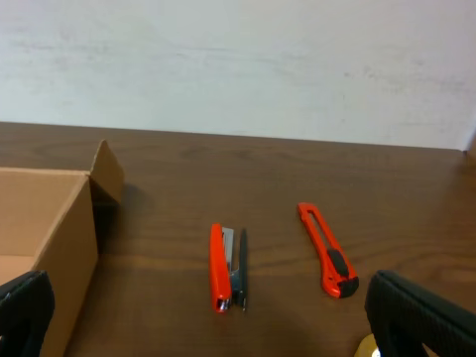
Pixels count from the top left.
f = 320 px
From the wrist camera view, how far is the red box cutter seen at [339, 277] from the fingertips in millimeters?
262

